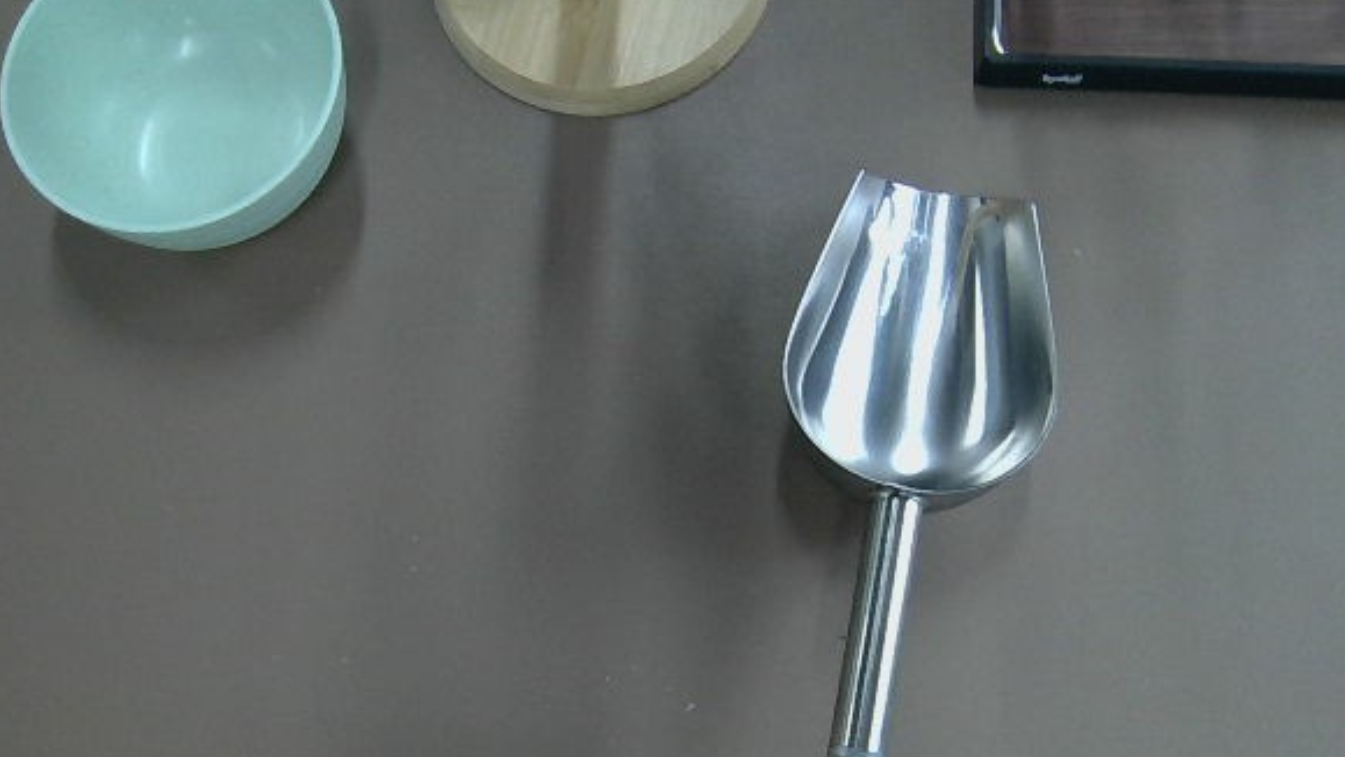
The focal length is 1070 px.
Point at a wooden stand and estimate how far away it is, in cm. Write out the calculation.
Position in the image: (572, 49)
Endpoints: (461, 51), (735, 51)
Size in pixels = 735 − 461 = 274 px
Physical size ≈ 11.7 cm
Depth = focal length × physical size ÷ size in pixels = 1070 × 11.7 ÷ 274 = 45.7 cm
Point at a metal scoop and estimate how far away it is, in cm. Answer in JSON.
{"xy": [918, 370], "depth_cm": 40.4}
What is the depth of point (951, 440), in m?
0.391
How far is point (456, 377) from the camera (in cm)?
43.7
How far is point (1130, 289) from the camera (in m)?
0.426
